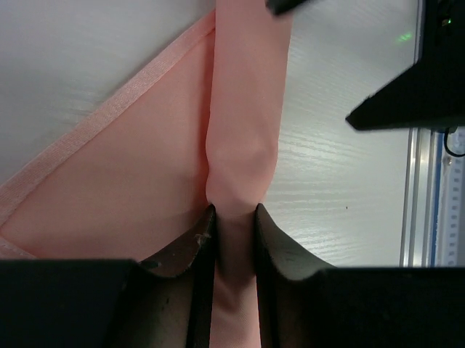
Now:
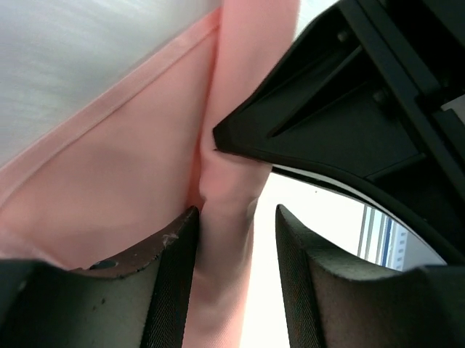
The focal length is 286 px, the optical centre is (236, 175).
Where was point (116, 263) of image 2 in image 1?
on the gripper
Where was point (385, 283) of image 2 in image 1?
on the gripper
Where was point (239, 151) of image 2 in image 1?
moved
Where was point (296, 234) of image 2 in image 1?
on the gripper
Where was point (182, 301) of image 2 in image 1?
on the gripper
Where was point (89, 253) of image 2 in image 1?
hidden
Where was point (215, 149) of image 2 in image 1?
moved
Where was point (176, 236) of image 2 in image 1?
on the gripper
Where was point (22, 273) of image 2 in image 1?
on the gripper
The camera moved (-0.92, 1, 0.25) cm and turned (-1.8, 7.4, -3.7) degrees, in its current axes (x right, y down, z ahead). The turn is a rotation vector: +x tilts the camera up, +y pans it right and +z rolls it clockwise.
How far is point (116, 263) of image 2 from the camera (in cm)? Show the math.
In image 1: it moves with the camera, so can't triangulate
Depth by eye ≈ 7.8 cm
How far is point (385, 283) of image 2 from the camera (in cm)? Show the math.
In image 1: it moves with the camera, so can't triangulate
Depth by eye ≈ 4.2 cm
